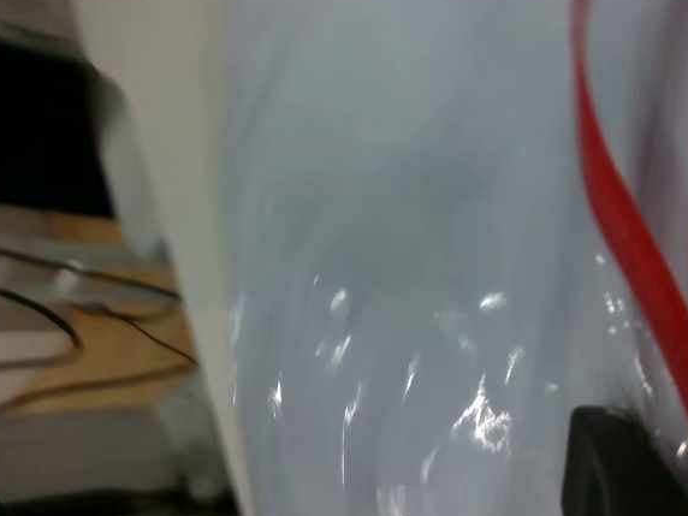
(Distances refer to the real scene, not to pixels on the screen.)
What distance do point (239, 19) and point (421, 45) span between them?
11.5 cm

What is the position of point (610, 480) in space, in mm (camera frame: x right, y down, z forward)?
(35, 29, 97)

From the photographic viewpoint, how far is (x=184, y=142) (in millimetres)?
355

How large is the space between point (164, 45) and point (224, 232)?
0.11m

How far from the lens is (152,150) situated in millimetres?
377

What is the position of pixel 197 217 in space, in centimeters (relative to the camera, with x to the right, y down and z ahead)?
(-6.9, -1.9, 34.5)

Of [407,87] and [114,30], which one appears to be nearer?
[407,87]

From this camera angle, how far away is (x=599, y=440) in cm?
10.9

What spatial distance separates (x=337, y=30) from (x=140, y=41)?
158 millimetres

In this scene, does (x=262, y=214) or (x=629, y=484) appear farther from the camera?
(x=262, y=214)

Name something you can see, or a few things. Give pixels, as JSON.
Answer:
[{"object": "red zipper", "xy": [617, 205]}]

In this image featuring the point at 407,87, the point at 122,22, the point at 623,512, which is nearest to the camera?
the point at 623,512

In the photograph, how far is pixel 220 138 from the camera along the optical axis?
0.33 m

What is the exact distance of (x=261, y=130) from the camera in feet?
1.02

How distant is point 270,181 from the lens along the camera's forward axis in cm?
30.3

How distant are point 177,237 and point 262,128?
80 mm

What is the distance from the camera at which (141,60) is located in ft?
1.28

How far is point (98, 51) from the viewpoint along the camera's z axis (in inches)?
16.79
